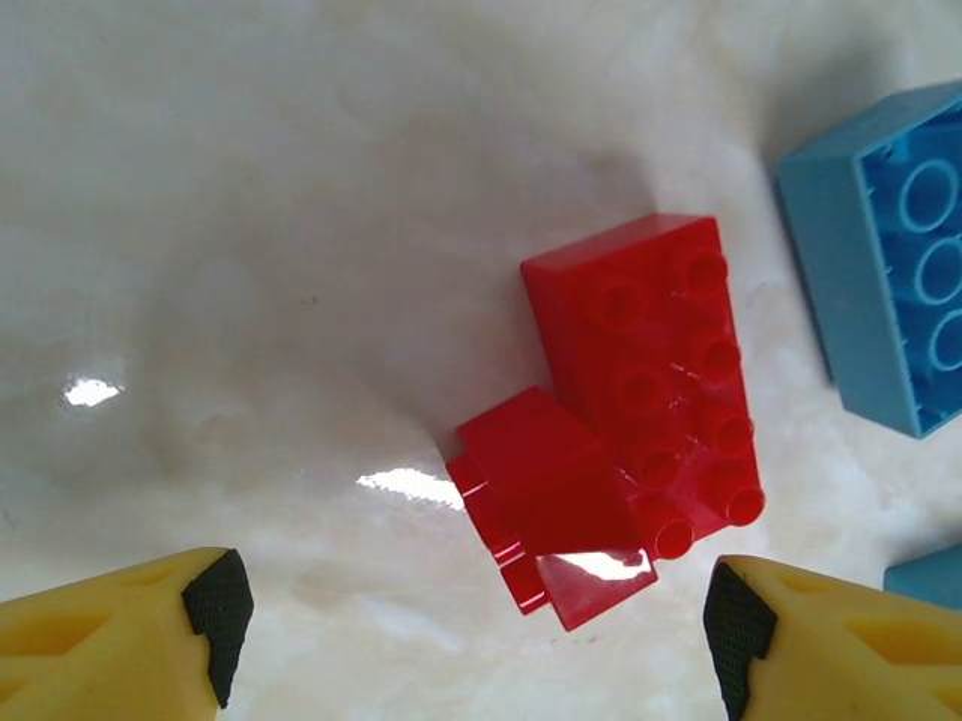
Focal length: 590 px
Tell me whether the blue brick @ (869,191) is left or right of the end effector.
right
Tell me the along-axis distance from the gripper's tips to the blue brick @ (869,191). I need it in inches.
1.5
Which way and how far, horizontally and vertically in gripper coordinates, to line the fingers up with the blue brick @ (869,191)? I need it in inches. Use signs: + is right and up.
[2.7, 2.1]
